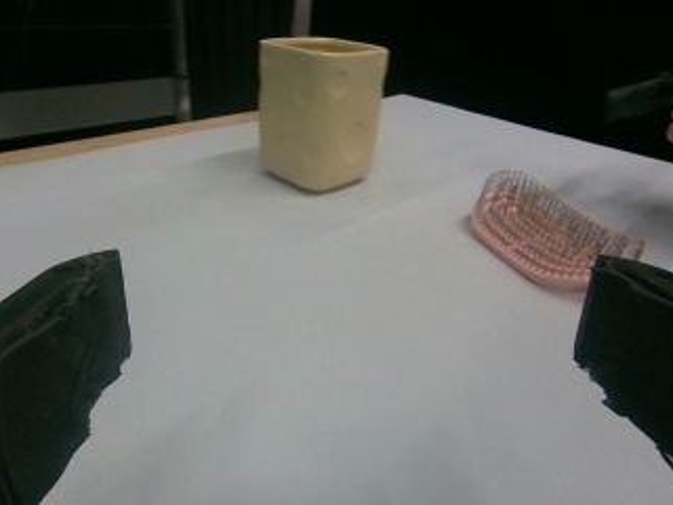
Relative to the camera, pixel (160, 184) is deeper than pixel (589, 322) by 0.29m.
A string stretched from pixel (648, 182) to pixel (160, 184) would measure 0.48m.
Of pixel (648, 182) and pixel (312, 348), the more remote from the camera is pixel (648, 182).
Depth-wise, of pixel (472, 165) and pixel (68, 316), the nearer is pixel (68, 316).
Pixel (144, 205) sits 0.34m from the camera.
